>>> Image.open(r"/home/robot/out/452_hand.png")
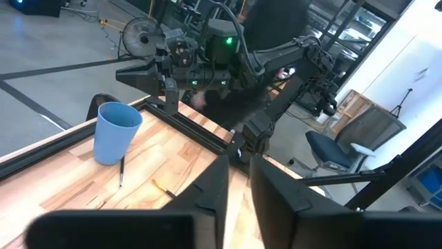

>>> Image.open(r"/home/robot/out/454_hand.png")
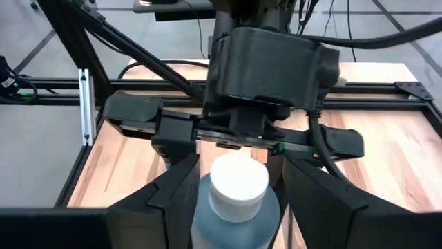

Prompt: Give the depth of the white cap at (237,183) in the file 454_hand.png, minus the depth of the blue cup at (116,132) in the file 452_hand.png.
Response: -325 millimeters.

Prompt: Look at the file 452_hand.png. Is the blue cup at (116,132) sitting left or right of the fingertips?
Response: Left.

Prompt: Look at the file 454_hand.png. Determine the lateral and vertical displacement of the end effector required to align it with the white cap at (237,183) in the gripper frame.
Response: Left by 3 millimeters / down by 4 millimeters.

